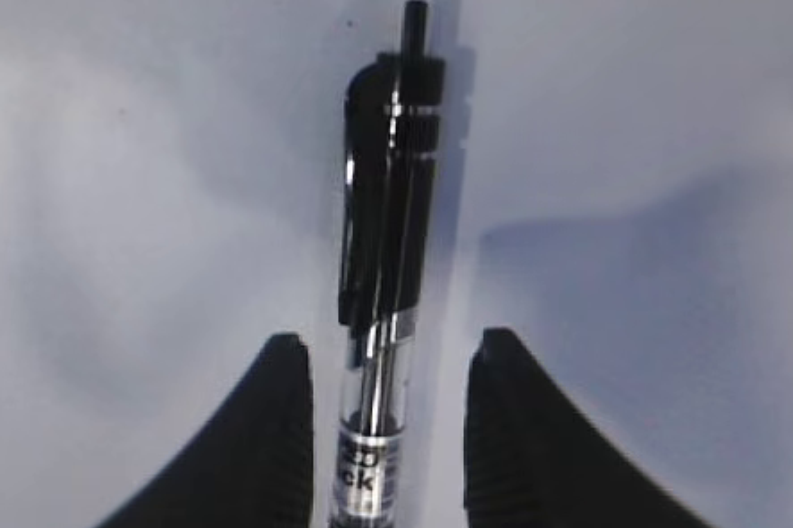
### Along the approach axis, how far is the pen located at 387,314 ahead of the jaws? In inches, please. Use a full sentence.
Projected onto the approach axis, the distance from the fingertips to the pen located at 387,314 comes to 0.9 inches.

